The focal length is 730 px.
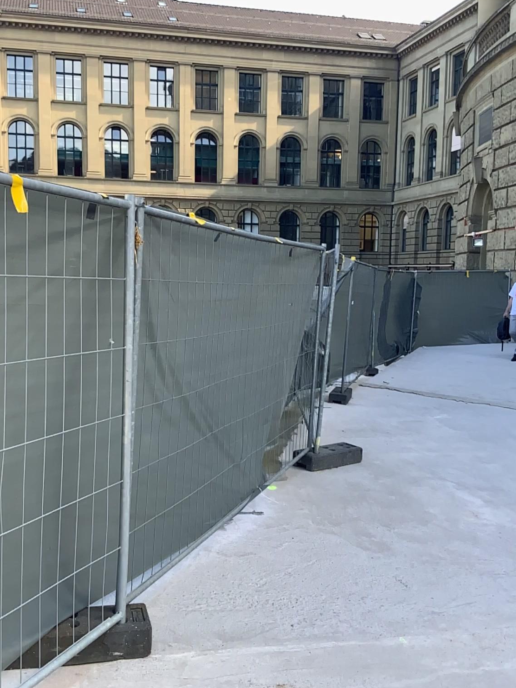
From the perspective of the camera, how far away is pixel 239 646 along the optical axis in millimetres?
3299

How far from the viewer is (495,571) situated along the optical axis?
4269 millimetres

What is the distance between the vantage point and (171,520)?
13.8ft

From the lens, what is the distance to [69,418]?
3142 mm

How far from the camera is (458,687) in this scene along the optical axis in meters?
3.07

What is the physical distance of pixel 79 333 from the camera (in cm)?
303

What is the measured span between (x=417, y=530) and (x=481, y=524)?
0.51 meters

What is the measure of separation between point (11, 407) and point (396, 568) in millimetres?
2571

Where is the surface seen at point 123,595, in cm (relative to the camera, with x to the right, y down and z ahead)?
(-63, 118, 343)

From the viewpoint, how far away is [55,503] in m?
3.25

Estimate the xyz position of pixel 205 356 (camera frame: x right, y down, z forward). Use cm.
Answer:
(-33, 8, 462)

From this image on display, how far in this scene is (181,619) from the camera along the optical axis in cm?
354

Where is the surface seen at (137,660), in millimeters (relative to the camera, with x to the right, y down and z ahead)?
(-518, 1357, 3131)

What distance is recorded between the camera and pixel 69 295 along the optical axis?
292 centimetres
